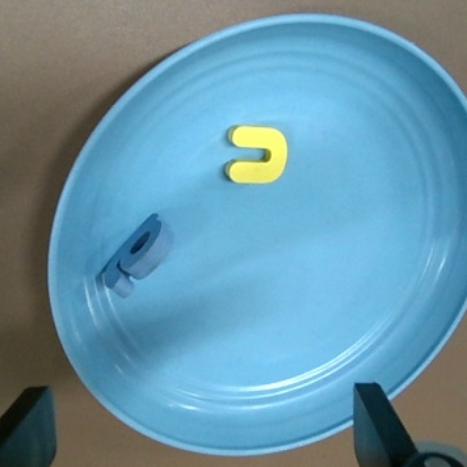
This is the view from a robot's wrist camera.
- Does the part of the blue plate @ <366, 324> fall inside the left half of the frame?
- no
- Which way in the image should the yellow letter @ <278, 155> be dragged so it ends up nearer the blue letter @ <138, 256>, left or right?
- left
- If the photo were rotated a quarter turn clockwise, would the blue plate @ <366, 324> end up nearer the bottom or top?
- bottom
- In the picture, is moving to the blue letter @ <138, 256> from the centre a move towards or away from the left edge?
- towards
